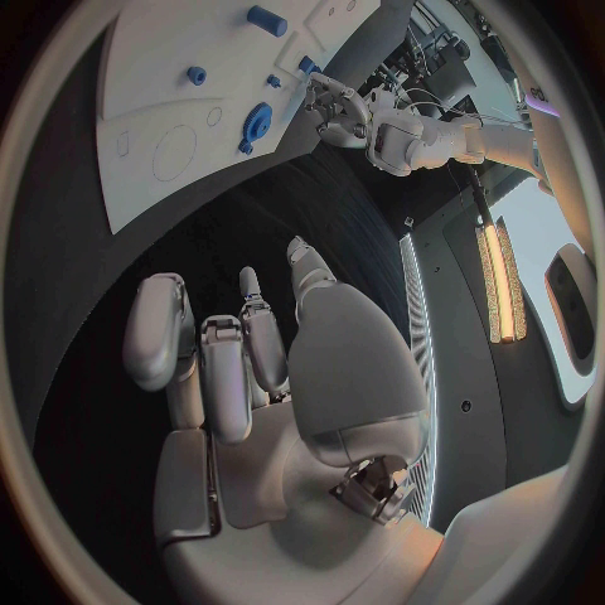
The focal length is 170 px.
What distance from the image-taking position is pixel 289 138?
1.338ft

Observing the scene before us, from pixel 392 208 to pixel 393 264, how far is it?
926 millimetres

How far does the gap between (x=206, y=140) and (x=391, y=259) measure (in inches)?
89.21

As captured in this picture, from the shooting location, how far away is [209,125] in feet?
0.51

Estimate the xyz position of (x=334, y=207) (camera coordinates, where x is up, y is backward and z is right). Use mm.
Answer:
(689, -1426, 330)

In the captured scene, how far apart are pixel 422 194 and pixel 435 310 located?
1.63 m

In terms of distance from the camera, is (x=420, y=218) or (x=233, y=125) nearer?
(x=233, y=125)

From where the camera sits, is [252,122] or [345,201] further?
[345,201]

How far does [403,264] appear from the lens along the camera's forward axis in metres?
2.25

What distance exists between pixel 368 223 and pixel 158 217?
2.07 meters

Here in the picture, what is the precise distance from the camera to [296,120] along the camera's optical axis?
352 mm

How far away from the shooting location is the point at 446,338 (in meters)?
1.20

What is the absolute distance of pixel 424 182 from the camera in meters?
1.93

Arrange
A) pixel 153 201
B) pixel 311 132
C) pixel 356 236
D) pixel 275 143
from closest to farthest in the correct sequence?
pixel 153 201
pixel 275 143
pixel 311 132
pixel 356 236

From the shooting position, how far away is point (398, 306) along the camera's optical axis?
66.75 inches

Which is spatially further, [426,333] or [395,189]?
[395,189]

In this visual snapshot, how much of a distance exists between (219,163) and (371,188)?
8.861ft

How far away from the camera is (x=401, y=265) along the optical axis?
87.56 inches

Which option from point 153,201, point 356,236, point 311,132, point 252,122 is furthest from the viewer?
point 356,236

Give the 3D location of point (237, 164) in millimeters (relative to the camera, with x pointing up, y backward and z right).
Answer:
(238, -307, -130)

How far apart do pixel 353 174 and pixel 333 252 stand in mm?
1677

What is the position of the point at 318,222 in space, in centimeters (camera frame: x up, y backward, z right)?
(46.8, -118.5, 14.7)

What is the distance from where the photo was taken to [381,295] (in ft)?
4.87
